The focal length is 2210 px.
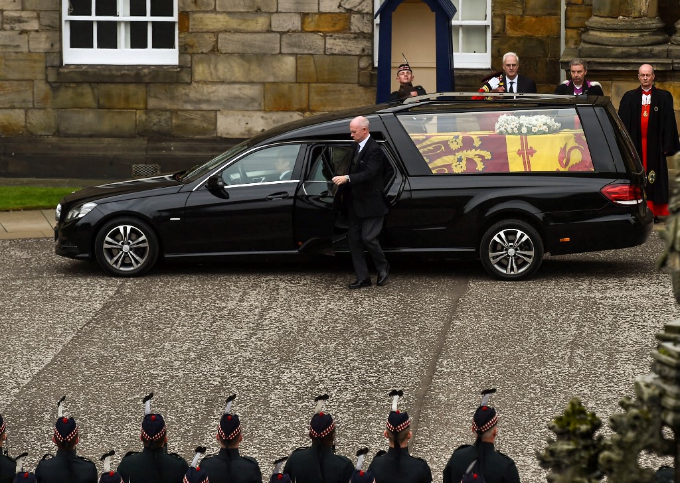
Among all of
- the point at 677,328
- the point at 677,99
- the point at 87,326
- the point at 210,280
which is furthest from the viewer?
the point at 677,99

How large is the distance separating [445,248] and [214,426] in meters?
8.30

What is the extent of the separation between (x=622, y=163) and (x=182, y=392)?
788 cm

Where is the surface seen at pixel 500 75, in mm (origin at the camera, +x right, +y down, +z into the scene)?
(1973, -2039, 27236)

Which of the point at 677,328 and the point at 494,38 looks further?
the point at 494,38

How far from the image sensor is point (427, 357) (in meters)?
16.4

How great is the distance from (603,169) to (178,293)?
173 inches

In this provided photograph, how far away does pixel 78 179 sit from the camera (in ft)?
113

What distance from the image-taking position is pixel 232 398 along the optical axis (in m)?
9.97

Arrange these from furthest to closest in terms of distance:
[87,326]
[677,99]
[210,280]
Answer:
[677,99]
[210,280]
[87,326]

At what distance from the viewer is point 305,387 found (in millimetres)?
15126

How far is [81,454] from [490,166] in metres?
9.70

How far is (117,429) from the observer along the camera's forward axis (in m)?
13.6

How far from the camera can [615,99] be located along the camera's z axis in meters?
31.3

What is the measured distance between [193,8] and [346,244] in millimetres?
13166

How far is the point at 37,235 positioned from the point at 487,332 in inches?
392

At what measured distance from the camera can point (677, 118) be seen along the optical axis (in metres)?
31.2

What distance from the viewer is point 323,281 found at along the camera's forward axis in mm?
21735

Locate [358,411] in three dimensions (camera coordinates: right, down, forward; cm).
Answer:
(12, 109, 1413)

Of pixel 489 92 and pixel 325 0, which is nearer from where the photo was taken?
pixel 489 92

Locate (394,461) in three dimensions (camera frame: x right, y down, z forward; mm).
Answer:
(235, 944, 9496)

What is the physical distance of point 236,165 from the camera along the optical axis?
871 inches

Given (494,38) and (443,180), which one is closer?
(443,180)
